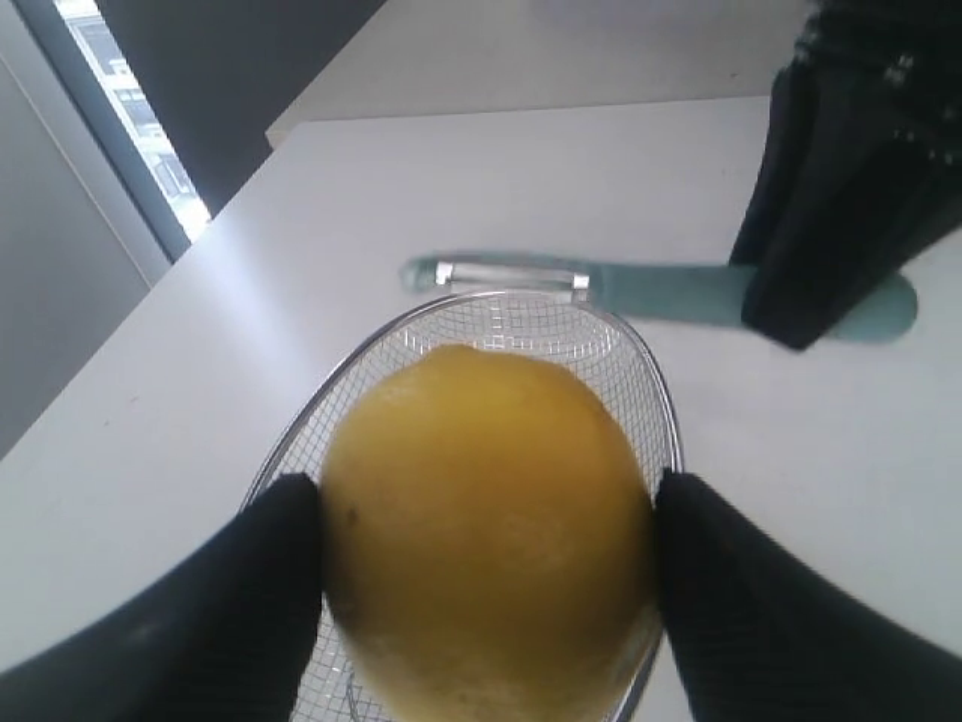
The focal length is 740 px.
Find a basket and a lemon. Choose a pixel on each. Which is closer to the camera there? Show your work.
Basket: at (538, 324), depth: about 46.3 cm
Lemon: at (489, 567), depth: about 9.7 cm
Compare the depths: 9.7 < 46.3
Closer: lemon
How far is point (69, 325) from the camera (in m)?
1.038
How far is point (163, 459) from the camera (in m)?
0.498
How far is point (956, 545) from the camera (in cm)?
34.3
